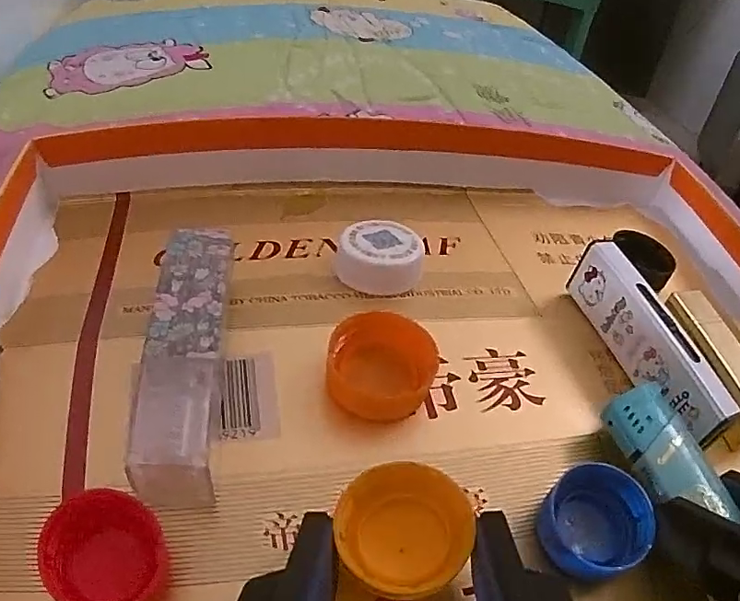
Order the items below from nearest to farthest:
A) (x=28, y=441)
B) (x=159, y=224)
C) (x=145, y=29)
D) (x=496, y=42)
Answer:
(x=28, y=441), (x=159, y=224), (x=145, y=29), (x=496, y=42)

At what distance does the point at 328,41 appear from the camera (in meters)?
0.399

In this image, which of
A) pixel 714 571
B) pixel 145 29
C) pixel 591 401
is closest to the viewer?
pixel 714 571

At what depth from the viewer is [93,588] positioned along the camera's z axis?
0.103 meters

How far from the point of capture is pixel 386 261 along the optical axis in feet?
0.601

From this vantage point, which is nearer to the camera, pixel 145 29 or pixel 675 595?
pixel 675 595

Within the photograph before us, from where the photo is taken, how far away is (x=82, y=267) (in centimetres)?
18.5

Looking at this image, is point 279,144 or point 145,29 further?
point 145,29

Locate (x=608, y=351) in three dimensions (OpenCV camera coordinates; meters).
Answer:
(0.083, 0.016, 0.185)

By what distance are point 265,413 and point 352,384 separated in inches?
0.98

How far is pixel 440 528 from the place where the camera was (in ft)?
0.387

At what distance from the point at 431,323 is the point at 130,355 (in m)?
0.094

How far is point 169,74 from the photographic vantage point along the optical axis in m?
0.330

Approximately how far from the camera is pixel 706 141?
5.092ft

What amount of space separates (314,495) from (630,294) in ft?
0.387

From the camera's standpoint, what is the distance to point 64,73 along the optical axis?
0.332 meters

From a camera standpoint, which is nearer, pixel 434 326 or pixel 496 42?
pixel 434 326

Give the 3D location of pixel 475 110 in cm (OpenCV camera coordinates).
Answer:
(6.3, -11.9, 33.3)

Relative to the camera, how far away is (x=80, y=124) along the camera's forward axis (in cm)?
27.3

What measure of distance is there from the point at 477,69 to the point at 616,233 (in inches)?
8.96

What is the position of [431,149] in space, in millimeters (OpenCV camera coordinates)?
(26, -65, 236)

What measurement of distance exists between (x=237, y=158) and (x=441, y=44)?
29.0 centimetres
